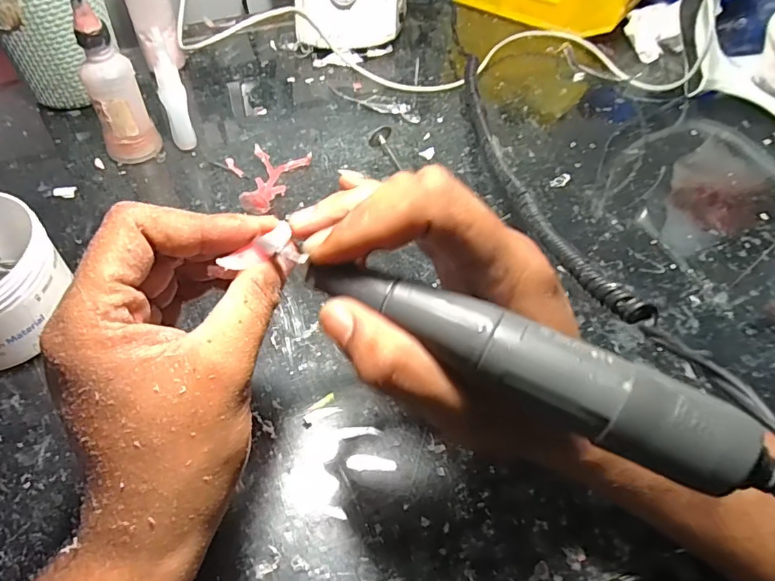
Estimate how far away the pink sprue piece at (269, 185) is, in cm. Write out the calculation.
Edges: (244, 209), (310, 153)
Physical span ≈ 6.6 cm
Apparent span = √((310 − 244)² + (209 − 153)²) = 87 px
Focal length ≈ 500 px
Distance = focal length × physical span / apparent span = 500 × 6.6 / 87 = 37.9 cm
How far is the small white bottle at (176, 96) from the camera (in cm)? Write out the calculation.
Edges: (151, 30), (191, 150)
Physical span ≈ 9.6 cm
Apparent span = √((191 − 151)² + (150 − 30)²) = 126 px
Distance = focal length × physical span / apparent span = 500 × 9.6 / 126 = 38.1 cm
